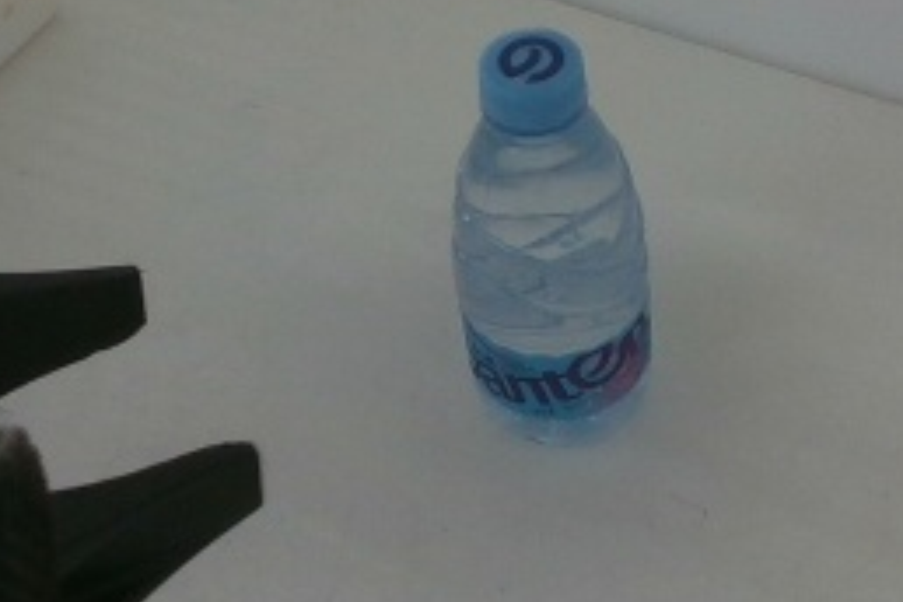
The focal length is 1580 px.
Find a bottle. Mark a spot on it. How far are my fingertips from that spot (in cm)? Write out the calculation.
Where the fingertips would meet: pixel (536, 544), depth ≈ 11.9 cm
Bottle: pixel (554, 260), depth ≈ 48.8 cm
Forward = object depth − fingertip depth = 48.8 − 11.9 = 36.9 cm
Right of the fingertips ≈ 2.6 cm
Down from the fingertips ≈ 1.1 cm
Straight-line distance = √(forward² + right² + down²) = √(36.9² + 2.6² + 1.1²) = 37.0 cm
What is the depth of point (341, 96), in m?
0.695
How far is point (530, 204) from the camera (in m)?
0.477
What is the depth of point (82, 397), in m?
0.598
